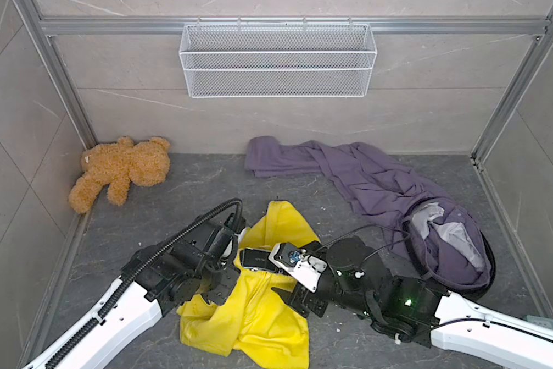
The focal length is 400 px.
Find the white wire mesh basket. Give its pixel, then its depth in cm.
(214, 66), 95.3 cm
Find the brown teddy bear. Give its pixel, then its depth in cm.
(115, 165), 107.6 cm
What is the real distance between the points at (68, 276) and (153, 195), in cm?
29.7
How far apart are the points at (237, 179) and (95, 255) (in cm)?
42.8
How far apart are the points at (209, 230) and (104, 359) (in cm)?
20.4
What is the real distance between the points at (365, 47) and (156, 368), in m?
0.85
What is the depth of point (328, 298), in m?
0.63
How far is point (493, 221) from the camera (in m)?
1.09
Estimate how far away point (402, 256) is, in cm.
99.7
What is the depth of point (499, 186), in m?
1.20
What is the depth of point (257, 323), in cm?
81.8
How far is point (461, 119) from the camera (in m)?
1.18
